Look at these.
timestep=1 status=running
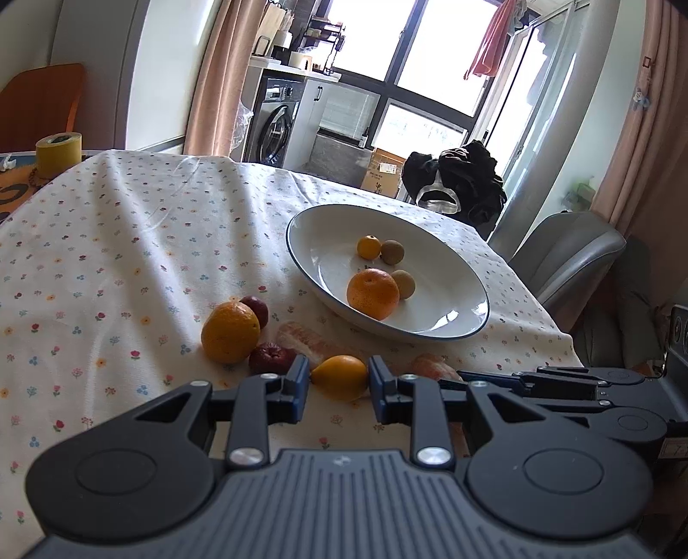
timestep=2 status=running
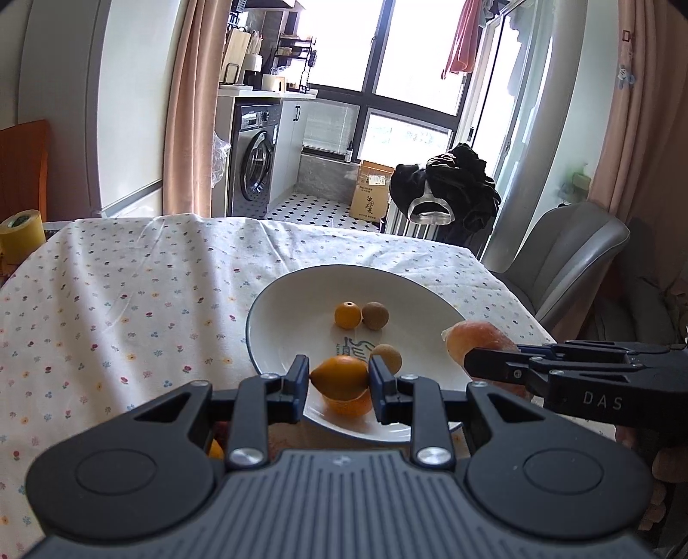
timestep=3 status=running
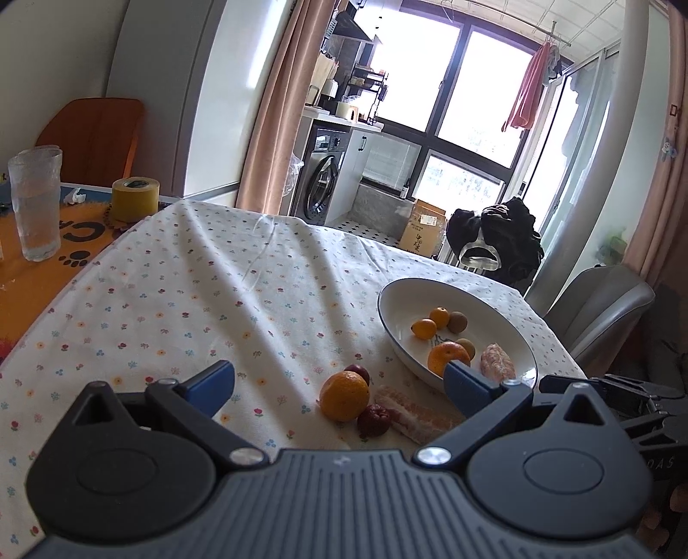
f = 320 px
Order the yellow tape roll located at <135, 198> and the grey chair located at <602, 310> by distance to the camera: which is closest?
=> yellow tape roll
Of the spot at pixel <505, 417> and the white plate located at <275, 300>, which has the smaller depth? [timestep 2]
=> spot at pixel <505, 417>
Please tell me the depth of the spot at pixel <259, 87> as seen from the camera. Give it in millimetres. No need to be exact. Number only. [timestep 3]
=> 985
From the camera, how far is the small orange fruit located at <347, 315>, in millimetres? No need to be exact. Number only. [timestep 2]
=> 300
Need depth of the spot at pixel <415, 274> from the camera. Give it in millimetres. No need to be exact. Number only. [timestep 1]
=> 353
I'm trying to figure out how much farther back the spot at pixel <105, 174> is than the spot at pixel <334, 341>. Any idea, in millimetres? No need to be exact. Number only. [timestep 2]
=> 411
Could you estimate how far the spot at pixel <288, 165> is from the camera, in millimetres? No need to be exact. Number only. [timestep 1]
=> 2280
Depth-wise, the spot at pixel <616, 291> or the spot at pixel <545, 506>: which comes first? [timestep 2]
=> spot at pixel <545, 506>
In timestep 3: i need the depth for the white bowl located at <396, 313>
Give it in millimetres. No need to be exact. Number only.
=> 362
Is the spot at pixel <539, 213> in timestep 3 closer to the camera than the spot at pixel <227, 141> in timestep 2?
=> No.
